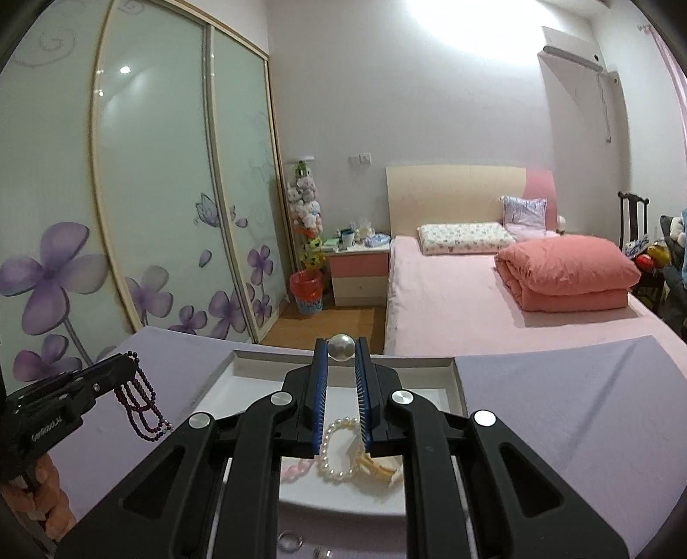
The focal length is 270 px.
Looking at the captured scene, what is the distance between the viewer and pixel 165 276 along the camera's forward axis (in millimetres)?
1017

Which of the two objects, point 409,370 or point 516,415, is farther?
point 409,370

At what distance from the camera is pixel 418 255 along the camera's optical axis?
1663mm

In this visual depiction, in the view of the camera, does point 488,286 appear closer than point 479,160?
Yes

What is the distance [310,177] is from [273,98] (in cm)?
85.7

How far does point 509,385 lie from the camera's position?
0.933 ft

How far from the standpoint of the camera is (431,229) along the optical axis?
183.6 cm

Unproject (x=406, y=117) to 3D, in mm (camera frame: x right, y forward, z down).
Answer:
(494, 1781, -1264)

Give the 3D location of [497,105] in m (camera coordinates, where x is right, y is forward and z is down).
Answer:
(1.251, 1.562, -1.404)

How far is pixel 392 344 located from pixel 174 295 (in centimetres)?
98.3

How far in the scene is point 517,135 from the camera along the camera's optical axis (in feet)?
5.30

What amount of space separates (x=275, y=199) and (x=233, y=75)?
1.08 metres

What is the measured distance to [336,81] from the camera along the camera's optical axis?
176.0 cm

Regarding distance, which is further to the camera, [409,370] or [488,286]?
[488,286]

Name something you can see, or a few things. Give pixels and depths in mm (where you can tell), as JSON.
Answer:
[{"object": "large round pearl", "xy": [341, 348], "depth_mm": 123}, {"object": "lilac-covered counter", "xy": [581, 410]}, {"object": "white pearl bracelet", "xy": [336, 453]}, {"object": "bed", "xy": [451, 310], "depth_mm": 1058}, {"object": "folded salmon quilt", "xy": [568, 275], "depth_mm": 797}, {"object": "purple-red beads", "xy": [142, 410]}]

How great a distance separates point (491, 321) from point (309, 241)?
5.066ft

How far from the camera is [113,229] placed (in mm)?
720

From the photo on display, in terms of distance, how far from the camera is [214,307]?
53.61 inches
